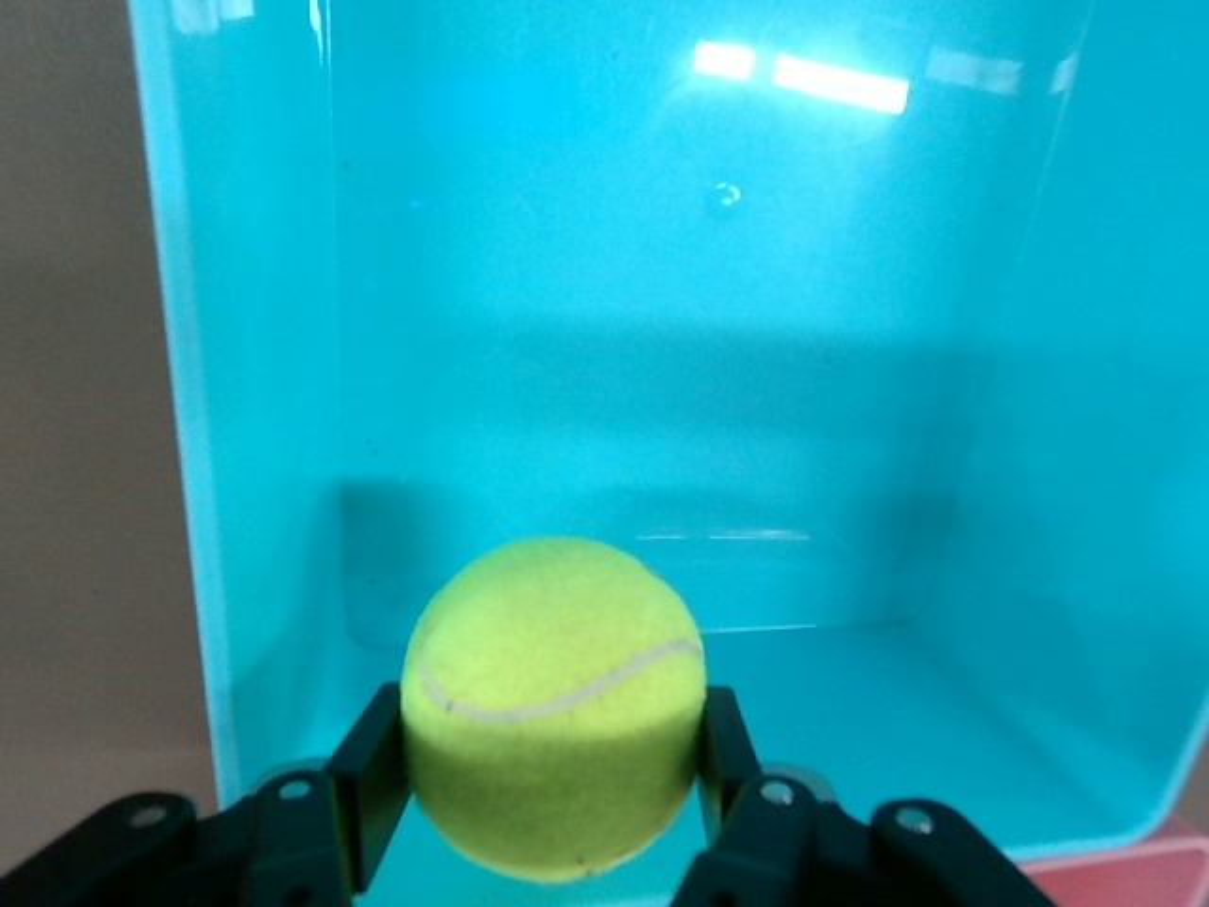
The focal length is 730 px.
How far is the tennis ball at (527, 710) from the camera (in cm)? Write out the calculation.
Actual size ≈ 5.6 cm
Edge pixels: (403, 710), (701, 710)
Apparent size = 701 - 403 = 298 px
Depth = focal length · actual size / apparent size = 730 · 5.6 / 298 = 13.7 cm
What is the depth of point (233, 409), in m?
0.127
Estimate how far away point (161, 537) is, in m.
0.225
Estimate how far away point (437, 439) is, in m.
0.234
